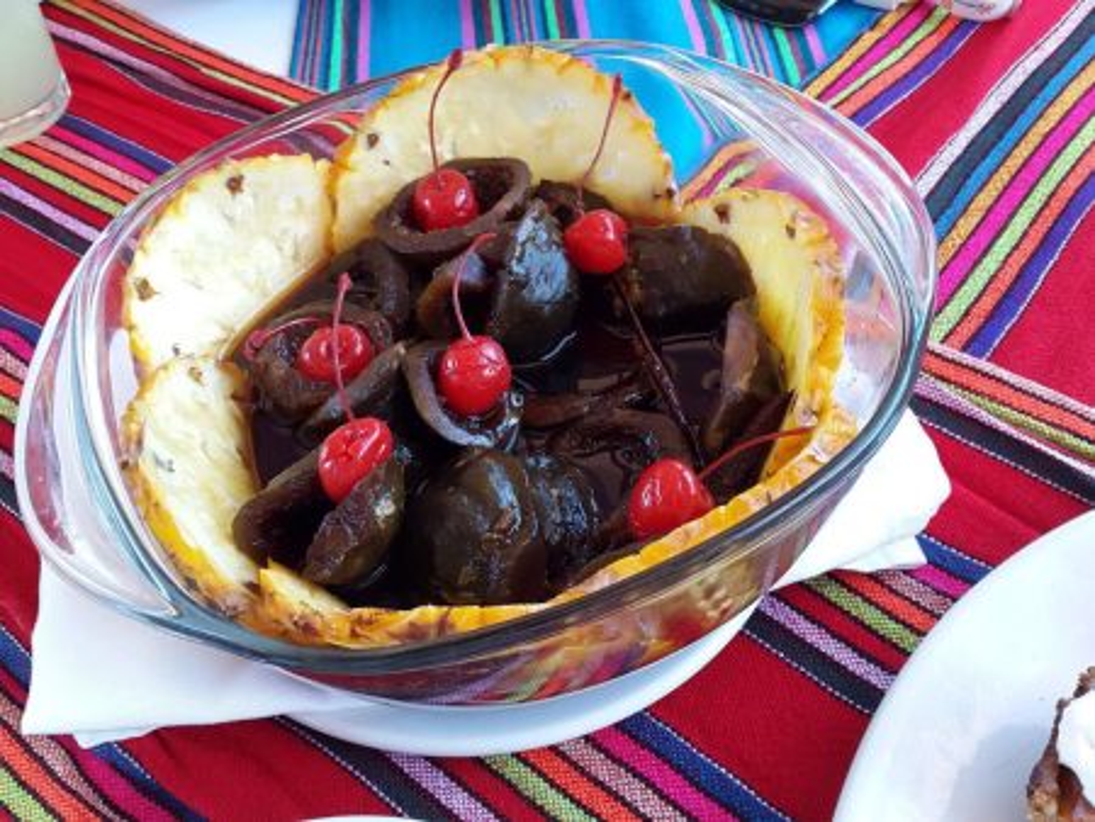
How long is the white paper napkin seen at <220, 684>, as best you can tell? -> 292 mm
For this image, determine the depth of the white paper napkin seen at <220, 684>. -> 620 mm
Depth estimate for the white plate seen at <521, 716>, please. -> 624 mm
